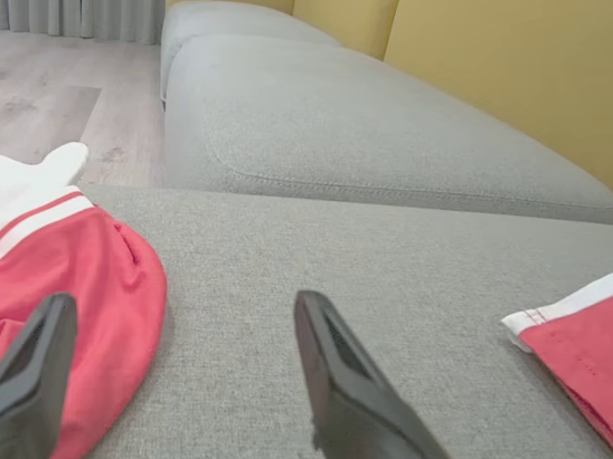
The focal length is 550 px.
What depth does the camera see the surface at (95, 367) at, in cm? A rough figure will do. Approximately 20 centimeters.
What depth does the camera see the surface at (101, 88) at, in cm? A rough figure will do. Approximately 227 centimeters.
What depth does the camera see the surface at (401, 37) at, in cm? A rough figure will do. Approximately 164 centimeters.
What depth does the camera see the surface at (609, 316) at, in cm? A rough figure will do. Approximately 29 centimeters.
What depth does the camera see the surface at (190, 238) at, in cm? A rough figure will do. Approximately 35 centimeters.
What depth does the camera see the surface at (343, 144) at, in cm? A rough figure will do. Approximately 72 centimeters.
